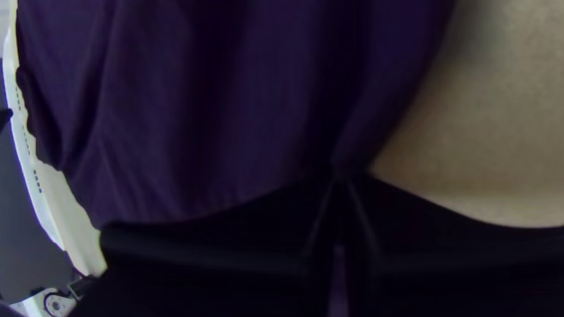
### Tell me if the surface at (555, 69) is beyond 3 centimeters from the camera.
Yes.

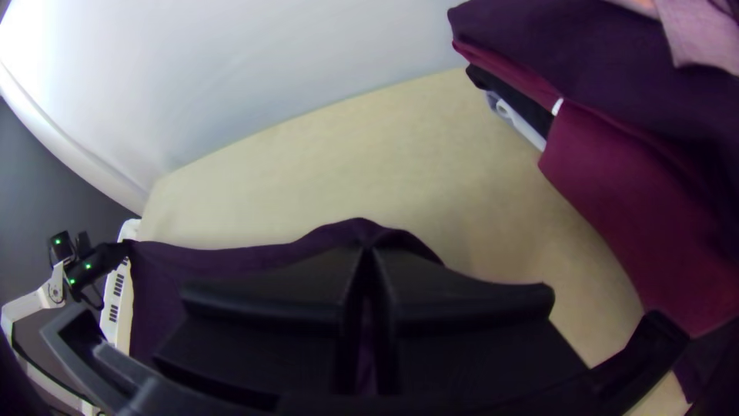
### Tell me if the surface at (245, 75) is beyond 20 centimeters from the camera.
Yes.

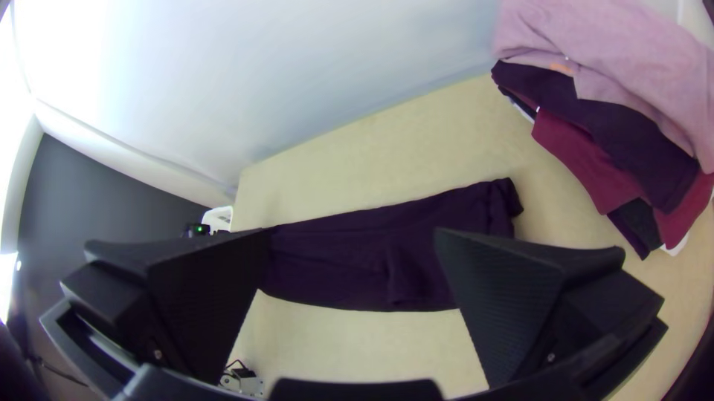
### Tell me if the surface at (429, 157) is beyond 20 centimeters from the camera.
Yes.

